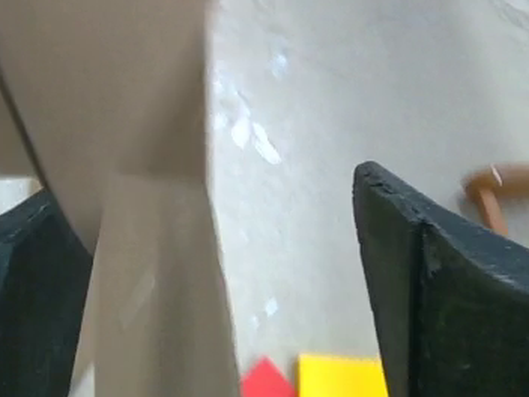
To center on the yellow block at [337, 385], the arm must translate right.
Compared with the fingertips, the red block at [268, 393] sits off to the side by 0.9 inches to the right.
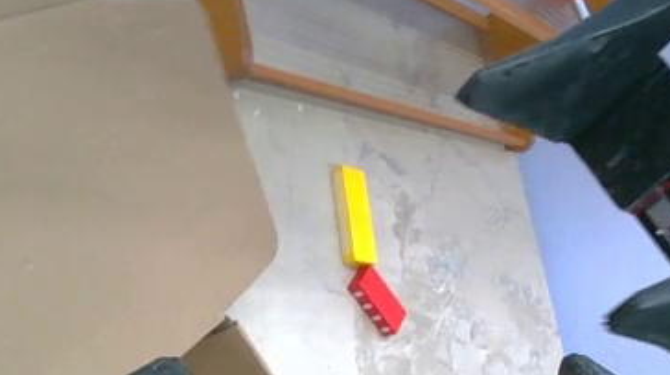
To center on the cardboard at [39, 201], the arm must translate left.
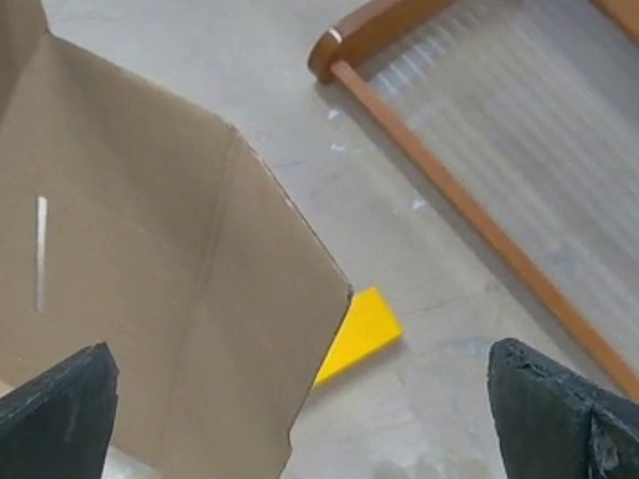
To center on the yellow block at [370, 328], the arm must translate right.
